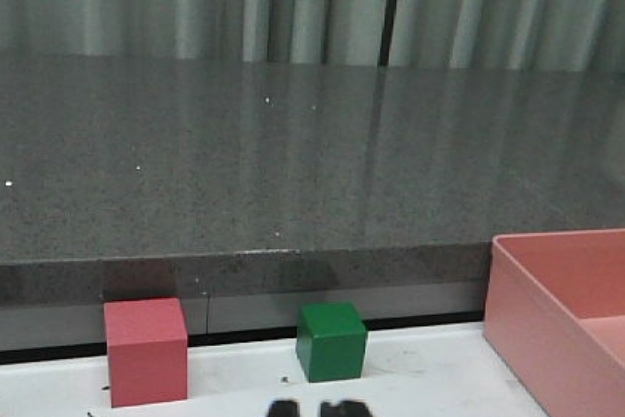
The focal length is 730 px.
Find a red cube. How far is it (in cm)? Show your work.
Position in the image: (144, 328)
Edges: (144, 301), (151, 403)
Apparent span = √((151 - 144)² + (403 - 301)²) = 102 px
Physical span ≈ 8.2 cm
Distance = focal length · physical span / apparent span = 730 · 8.2 / 102 = 58.7 cm
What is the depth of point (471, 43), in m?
1.25
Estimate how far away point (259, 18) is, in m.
1.14
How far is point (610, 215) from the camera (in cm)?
76.9
